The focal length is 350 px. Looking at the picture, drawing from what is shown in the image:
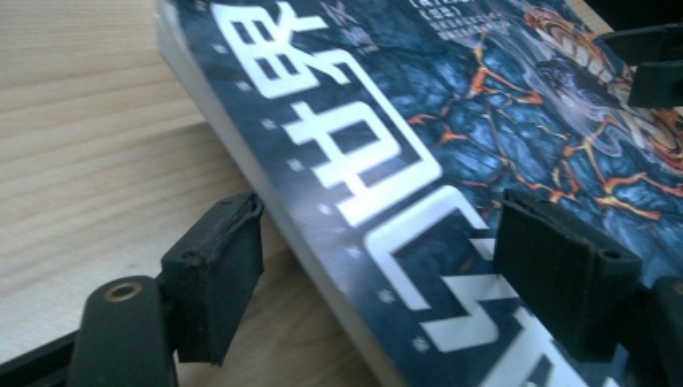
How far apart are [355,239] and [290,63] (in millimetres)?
61

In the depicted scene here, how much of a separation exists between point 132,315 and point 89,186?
3.55 inches

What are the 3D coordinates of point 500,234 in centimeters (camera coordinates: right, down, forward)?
(4.0, 1.1, 9.0)

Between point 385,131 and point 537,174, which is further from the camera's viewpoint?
point 537,174

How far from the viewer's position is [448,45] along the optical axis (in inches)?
6.15

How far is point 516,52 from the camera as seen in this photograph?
17.8cm

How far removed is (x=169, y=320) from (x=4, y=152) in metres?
0.109

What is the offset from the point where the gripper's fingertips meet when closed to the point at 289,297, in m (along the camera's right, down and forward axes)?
(-0.030, 0.032, 0.018)

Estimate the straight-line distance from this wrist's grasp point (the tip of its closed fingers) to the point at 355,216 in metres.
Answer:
0.021

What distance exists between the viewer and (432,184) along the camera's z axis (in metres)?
0.110

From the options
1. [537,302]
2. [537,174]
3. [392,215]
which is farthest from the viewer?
[537,174]

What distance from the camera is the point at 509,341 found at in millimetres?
95

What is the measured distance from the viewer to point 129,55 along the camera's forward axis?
155 millimetres

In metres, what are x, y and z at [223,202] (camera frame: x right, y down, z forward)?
(-0.030, 0.002, 0.087)

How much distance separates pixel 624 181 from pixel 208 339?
180 mm

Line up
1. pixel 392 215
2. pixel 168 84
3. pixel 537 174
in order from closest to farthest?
pixel 392 215
pixel 537 174
pixel 168 84

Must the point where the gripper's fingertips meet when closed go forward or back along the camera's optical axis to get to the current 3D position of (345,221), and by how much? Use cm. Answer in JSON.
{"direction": "back", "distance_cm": 2.2}

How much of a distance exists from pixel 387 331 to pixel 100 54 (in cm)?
16.2

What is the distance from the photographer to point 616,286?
0.207ft

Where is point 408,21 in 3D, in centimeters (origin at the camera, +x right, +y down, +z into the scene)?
(2.9, -7.6, 15.4)

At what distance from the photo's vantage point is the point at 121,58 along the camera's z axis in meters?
0.152

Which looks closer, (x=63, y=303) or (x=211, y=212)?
(x=211, y=212)

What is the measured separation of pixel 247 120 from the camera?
0.095 meters

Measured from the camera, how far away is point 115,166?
0.130 metres

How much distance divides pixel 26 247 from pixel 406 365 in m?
0.119

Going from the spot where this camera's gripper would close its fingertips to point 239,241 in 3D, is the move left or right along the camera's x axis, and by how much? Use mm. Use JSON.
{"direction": "left", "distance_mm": 32}
